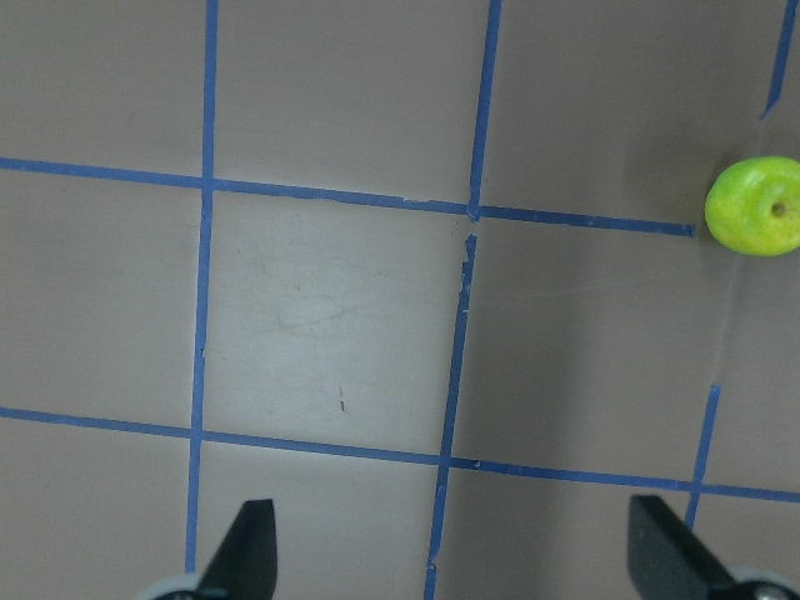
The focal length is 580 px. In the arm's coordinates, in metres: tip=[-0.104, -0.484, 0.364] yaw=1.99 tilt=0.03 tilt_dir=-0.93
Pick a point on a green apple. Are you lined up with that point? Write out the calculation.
Green apple: at (754, 199)
Where the gripper would land: (431, 316)
Offset right in the picture ≈ 0.251 m
Offset up in the picture ≈ 0.097 m
Picture right, in the arm's axes = (cos(yaw), sin(yaw)) = (cos(1.99), sin(1.99)) = (-0.407, 0.913)
Picture up, in the arm's axes = (-sin(yaw), cos(yaw)) = (-0.913, -0.407)
Move = offset right × picture right + offset up × picture up = 0.251 × (-0.407, 0.913) + 0.097 × (-0.913, -0.407) = (-0.191, 0.190) m
New position = tip + move = (-0.104, -0.484) + (-0.191, 0.190) = (-0.295, -0.294) m
Distance to move = √((-0.191)² + 0.190²) = 0.269 m
Lined up (within 0.02 m)? 0.269 ≥ 0.02, so no
